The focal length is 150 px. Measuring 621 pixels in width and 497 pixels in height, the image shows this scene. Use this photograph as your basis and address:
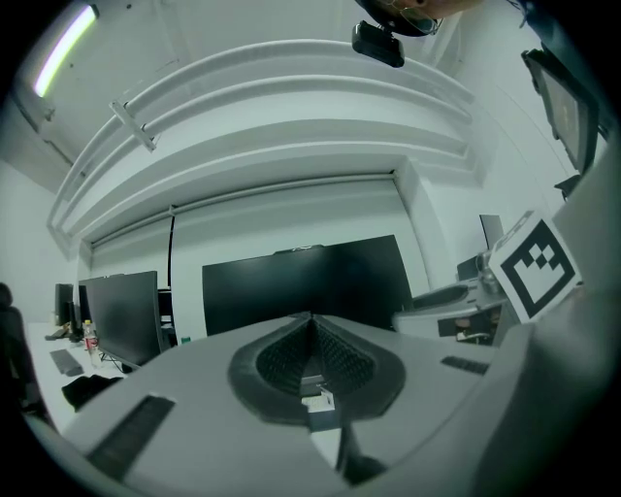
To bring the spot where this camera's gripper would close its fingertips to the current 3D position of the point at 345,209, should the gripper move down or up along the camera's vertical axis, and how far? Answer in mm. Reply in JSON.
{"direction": "up", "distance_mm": 292}

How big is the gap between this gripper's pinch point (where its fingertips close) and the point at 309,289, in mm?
218

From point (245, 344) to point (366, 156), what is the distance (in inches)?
41.64

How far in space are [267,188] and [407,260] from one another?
39.90 inches

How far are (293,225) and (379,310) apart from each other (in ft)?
2.219

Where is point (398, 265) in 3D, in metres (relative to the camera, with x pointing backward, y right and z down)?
(-0.343, 0.225, 0.049)

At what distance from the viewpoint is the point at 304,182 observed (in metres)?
0.917

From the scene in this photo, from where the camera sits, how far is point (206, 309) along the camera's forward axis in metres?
0.301

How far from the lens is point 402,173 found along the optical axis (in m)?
0.910

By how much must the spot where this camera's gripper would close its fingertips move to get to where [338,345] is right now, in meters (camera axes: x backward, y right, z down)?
(0.035, 0.008, 0.004)

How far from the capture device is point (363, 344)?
6.4 centimetres

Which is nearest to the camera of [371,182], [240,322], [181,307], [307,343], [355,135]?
[307,343]

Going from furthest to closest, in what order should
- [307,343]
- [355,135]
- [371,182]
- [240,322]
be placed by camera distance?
[371,182], [355,135], [240,322], [307,343]

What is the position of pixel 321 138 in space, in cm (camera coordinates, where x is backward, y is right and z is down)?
(-83.5, 7.0, -71.1)

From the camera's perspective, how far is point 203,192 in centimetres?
82.4

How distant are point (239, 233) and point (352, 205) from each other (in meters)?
0.743

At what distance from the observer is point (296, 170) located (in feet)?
2.789

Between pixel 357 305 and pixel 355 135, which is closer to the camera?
pixel 357 305

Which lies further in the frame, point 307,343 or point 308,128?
point 308,128

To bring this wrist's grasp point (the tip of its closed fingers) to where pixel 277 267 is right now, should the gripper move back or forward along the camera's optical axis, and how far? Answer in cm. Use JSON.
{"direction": "forward", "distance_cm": 22.6}

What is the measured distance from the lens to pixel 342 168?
0.896m

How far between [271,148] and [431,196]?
1054 mm

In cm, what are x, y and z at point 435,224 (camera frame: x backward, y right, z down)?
(-72.2, 74.7, -13.0)

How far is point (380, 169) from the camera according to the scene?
0.948m

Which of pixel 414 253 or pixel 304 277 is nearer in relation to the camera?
pixel 304 277

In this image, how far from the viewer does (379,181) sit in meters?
0.993

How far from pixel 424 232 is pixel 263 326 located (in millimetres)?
1062
